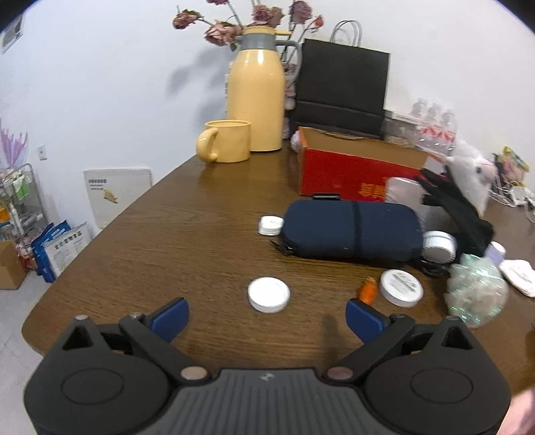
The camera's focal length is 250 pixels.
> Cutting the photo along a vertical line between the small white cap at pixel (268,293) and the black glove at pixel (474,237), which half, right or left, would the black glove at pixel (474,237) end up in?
right
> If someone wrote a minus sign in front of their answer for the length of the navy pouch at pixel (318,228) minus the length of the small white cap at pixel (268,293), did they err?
yes
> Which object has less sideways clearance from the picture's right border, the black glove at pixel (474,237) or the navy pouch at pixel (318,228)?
the black glove
